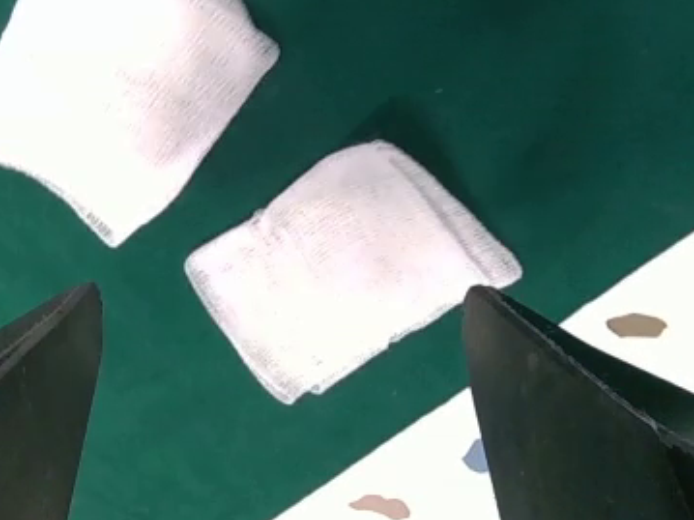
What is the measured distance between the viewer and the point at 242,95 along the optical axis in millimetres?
159

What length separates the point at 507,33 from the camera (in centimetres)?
14.8

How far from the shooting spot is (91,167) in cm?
17.1

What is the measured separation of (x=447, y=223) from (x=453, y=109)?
0.093 ft

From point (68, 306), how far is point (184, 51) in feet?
0.191

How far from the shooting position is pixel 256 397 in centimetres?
21.6

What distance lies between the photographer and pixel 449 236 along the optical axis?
178 millimetres

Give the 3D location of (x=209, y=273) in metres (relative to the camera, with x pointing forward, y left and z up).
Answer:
(0.188, 0.034, -0.003)

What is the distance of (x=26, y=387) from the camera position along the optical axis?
0.106 metres

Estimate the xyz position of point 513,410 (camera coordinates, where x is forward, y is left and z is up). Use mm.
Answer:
(122, -26, -23)

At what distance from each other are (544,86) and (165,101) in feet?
0.259

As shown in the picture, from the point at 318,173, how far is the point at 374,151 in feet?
0.045

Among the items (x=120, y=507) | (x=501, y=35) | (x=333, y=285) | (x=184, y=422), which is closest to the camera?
(x=501, y=35)

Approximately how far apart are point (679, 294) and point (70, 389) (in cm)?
14.0

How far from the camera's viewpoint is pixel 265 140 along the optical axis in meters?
0.166

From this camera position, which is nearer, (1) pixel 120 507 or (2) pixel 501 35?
(2) pixel 501 35

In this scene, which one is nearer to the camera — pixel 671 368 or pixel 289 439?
pixel 671 368

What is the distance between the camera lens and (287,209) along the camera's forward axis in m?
0.176

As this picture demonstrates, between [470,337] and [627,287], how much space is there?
57 mm

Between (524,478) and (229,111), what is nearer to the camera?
(524,478)

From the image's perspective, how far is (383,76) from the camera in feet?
0.510

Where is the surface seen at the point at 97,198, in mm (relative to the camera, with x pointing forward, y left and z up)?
(177, 59, 15)

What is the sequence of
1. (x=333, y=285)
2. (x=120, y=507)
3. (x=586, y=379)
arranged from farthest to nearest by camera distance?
(x=120, y=507) > (x=333, y=285) > (x=586, y=379)
